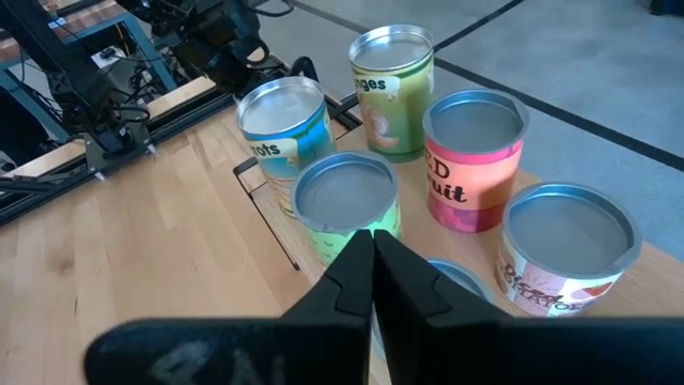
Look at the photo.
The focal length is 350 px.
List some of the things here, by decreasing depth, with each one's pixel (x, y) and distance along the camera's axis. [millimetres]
- green tin can: [392, 65], 261 mm
- blue tin can: [284, 122], 243 mm
- pink tin can: [473, 139], 219 mm
- green tin can: [339, 195], 211 mm
- pink tin can: [563, 247], 190 mm

